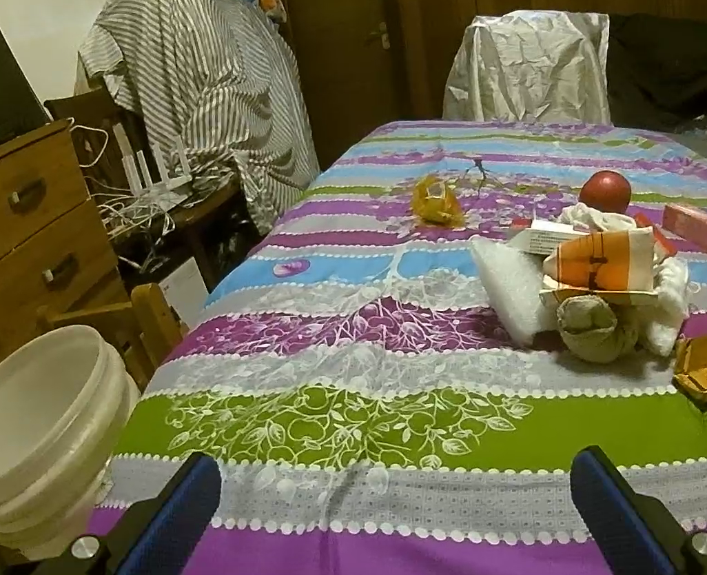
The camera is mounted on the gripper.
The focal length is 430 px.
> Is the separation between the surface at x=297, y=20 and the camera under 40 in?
No
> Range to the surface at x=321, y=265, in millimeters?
Its depth is about 451 mm.
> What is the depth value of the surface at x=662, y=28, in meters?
Approximately 1.269 m.
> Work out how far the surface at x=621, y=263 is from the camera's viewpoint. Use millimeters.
About 260 mm.
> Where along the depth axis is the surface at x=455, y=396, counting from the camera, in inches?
Depth: 10.0 in.
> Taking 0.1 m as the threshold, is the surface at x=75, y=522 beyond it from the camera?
Yes
